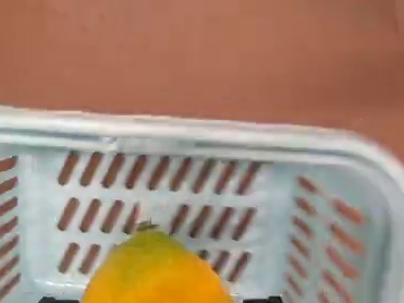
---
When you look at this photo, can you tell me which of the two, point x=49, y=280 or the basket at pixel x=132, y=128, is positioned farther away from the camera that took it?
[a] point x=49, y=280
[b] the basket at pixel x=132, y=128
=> a
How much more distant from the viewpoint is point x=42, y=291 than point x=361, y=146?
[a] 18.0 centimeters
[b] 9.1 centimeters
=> a
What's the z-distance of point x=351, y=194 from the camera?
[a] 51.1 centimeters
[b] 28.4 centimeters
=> b
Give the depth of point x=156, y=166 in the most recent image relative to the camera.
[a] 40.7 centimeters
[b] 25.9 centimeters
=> a
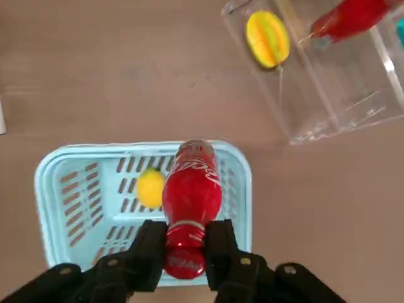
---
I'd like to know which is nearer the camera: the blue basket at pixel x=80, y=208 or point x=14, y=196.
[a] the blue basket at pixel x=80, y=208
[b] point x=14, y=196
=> a
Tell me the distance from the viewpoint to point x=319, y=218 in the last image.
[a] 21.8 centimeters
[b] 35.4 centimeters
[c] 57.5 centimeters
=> c
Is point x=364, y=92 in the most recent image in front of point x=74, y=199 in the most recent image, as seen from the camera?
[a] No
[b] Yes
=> a
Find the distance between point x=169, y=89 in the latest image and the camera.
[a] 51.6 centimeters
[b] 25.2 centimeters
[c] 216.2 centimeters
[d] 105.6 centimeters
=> a
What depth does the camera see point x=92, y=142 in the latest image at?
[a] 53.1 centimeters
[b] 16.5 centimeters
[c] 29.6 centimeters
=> a
